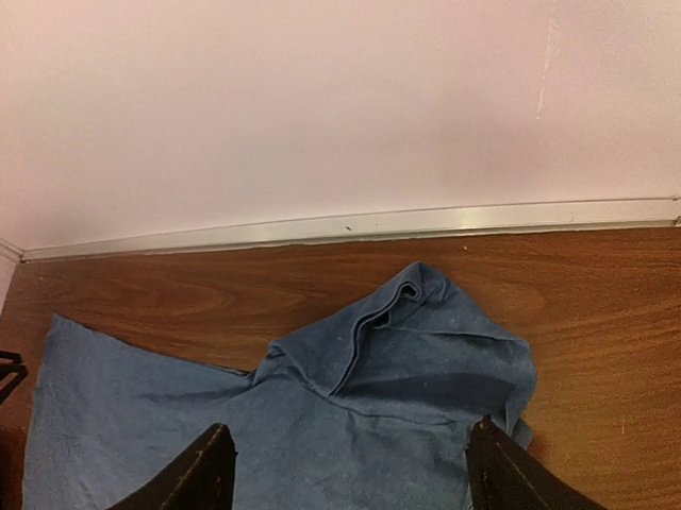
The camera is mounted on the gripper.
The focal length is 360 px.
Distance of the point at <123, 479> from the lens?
27.1 centimeters
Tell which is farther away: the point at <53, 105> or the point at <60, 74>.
the point at <53, 105>
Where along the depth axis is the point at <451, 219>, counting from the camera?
28.2 centimeters
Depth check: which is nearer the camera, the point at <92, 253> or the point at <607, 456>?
the point at <607, 456>
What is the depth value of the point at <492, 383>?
21.9 centimeters
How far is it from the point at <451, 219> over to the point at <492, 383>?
13.2 centimeters
